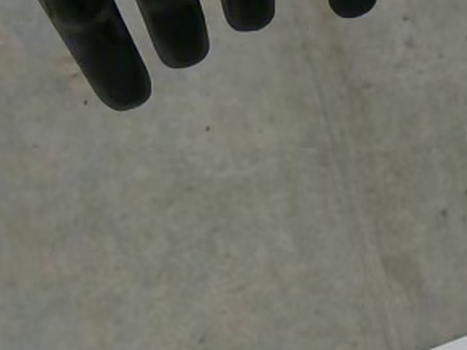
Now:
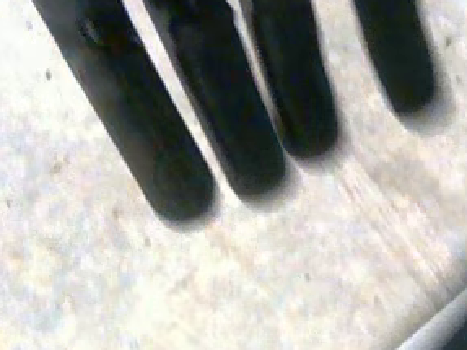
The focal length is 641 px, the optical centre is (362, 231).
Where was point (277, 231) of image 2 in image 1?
[310, 277]
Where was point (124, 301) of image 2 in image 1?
[199, 287]
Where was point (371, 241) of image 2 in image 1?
[366, 304]
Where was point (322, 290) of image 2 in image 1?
[323, 324]
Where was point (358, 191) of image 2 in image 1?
[371, 270]
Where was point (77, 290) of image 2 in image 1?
[174, 270]
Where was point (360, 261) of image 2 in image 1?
[354, 314]
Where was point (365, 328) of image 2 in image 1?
out of view
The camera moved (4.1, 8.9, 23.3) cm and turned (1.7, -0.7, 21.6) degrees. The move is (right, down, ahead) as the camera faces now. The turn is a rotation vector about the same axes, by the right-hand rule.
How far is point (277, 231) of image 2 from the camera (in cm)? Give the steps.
Same point in image 1: (310, 277)
Lens distortion: small
Without the rotation = (310, 277) rotated by (-1.7, 0.7, -21.6) degrees = (342, 310)
Shift in y = 310 - 231 = 79 px
Pixels from centre = 310 - 231 = 79 px
Depth = (focal length · move down - pixels from centre · move ahead) / shift = (641 · 8.9 - 79 · 23.3) / 79 = (5704.9 - 1840.7) / 79 = 3864.2 / 79 = 48.9 cm
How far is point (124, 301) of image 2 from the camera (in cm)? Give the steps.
Same point in image 1: (199, 287)
Lens distortion: small
Without the rotation = (199, 287) rotated by (-1.7, 0.7, -21.6) degrees = (242, 360)
Shift in x = 242 - 124 = 118 px
Pixels from centre = 242 - 362 = -120 px
Depth = (focal length · move right - pixels from centre · move ahead) / shift = (641 · 4.1 - (-120) · 23.3) / 118 = (2628.1 - (-2796)) / 118 = 5424.1 / 118 = 46.0 cm
